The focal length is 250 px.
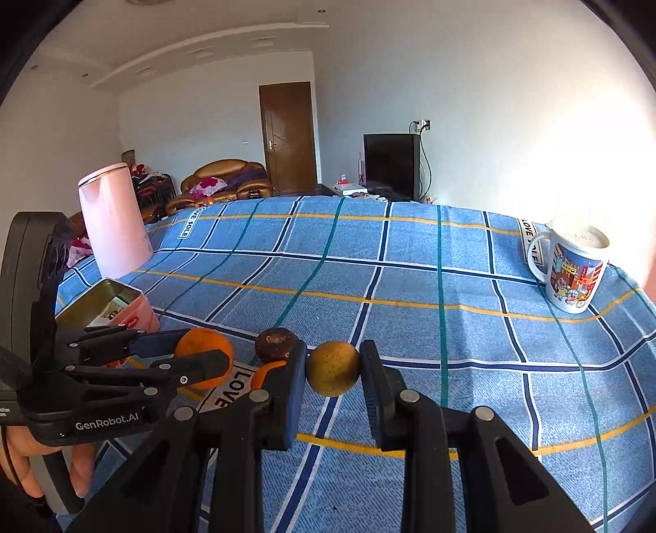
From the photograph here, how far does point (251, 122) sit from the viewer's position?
343.1cm

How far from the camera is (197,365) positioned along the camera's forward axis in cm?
13.0

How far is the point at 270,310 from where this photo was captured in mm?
258

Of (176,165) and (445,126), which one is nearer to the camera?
(445,126)

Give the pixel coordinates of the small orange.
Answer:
[259,377]

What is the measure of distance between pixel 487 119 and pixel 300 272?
1.272 meters

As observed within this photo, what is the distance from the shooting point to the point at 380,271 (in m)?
0.312

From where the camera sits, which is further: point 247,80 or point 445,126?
point 247,80

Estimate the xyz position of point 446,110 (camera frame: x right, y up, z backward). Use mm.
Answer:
(684, 1023, -1124)

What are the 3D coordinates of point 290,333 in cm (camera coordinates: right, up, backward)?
(-3.3, -4.2, -20.3)

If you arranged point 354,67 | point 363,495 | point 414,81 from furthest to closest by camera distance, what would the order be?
point 354,67 → point 414,81 → point 363,495

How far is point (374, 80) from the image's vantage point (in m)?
1.720

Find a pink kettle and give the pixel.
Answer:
(115, 221)

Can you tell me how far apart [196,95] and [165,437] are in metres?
4.698

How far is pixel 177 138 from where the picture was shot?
3.098 metres

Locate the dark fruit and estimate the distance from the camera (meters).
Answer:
(275, 344), 0.190 meters

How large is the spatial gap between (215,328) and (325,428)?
0.507ft

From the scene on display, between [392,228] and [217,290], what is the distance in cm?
25.3

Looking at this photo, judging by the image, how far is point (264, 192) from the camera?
124.00 inches

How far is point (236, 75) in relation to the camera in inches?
113.40

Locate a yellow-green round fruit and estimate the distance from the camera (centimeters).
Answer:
[333,367], 10.6 centimeters
